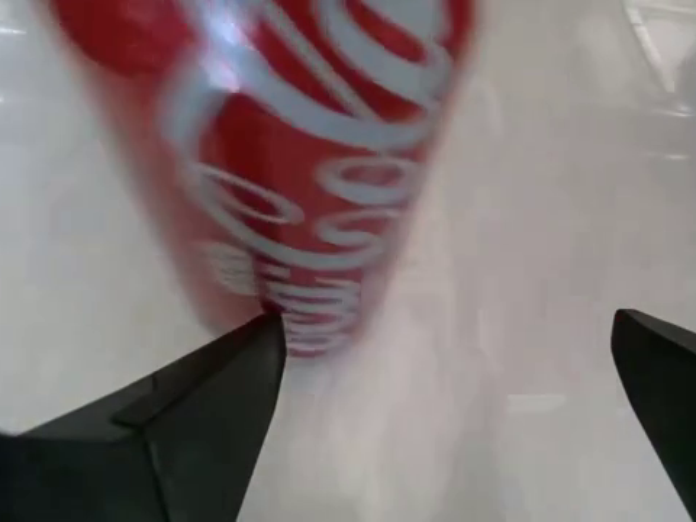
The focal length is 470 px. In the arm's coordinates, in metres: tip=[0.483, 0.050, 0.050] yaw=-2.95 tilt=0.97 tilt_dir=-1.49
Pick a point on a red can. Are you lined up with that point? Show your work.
Red can: pixel (248, 154)
Spot straight below the gripper: (415, 402)
Error right in the picture: about -0.042 m
Error up in the picture: about 0.005 m
Picture right, in the arm's axes = (cos(yaw), sin(yaw)) = (cos(-2.95), sin(-2.95)) = (-0.982, -0.190)
Picture up, in the arm's axes = (-sin(yaw), cos(yaw)) = (0.190, -0.982)
Move = error right * picture right + error up * picture up = -0.042 * (-0.982, -0.190) + 0.005 * (0.190, -0.982) = (0.042, 0.003) m
Target = tip + move = (0.483, 0.050) + (0.042, 0.003) = (0.525, 0.053) m
Distance to move = sqrt(0.042^2 + 0.003^2) = 0.042 m
Lined up (within 0.02 m)? 0.042 >= 0.02, so no
